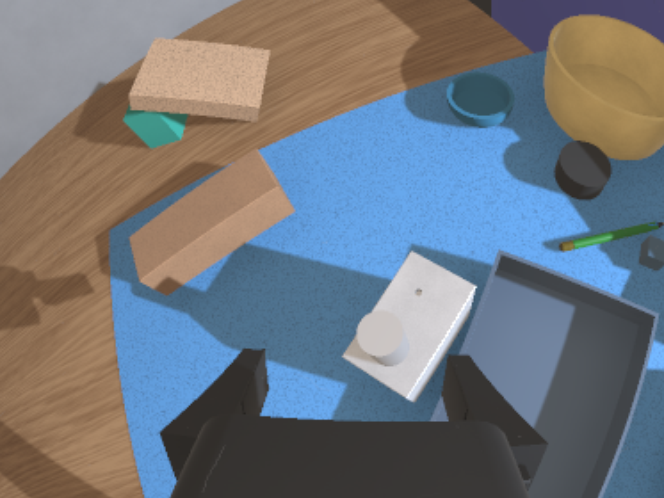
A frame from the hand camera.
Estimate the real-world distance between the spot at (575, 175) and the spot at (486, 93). 13 cm
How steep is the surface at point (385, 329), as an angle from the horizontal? 0 deg
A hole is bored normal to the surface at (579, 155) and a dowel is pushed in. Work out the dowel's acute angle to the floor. 90 deg
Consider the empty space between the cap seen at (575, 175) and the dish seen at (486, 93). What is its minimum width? 6 cm
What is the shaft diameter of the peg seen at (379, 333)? 2 cm
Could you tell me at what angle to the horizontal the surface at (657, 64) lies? 88 deg
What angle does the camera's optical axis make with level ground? 62 deg
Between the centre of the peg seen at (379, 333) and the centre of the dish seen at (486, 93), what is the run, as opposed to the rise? 25 cm
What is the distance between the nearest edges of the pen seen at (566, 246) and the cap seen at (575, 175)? 3 cm
